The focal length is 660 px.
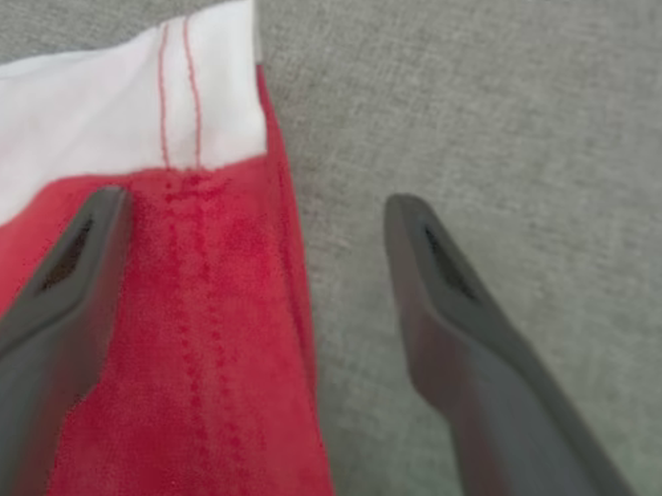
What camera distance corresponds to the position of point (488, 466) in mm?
74

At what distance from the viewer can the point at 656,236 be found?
0.396 ft

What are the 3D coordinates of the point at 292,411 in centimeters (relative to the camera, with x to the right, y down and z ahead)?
(-0.6, 2.4, 10.0)

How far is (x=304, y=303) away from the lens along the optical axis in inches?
4.37

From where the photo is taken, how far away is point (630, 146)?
12.7 cm

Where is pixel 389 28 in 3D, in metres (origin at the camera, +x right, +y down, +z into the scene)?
(0.013, -0.048, 0.138)

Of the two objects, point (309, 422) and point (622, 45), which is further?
point (622, 45)

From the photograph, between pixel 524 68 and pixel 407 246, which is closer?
pixel 407 246

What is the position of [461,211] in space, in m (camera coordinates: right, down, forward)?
(0.023, -0.007, 0.122)

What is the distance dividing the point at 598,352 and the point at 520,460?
0.160 feet

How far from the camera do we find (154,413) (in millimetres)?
99

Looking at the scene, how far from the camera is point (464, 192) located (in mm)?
124

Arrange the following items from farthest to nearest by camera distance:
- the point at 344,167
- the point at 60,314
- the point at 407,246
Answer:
the point at 344,167
the point at 407,246
the point at 60,314

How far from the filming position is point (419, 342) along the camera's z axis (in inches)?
3.57

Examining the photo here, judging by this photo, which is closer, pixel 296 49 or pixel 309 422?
pixel 309 422

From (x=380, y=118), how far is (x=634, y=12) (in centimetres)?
6.1

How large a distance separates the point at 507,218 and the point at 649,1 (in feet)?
0.21

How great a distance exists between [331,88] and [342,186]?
0.02 meters

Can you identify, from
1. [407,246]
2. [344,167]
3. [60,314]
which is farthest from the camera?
[344,167]

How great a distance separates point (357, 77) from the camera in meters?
0.13

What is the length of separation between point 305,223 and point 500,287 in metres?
0.04

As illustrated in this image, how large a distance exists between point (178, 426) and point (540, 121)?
0.09 metres

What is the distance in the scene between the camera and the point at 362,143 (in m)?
0.13
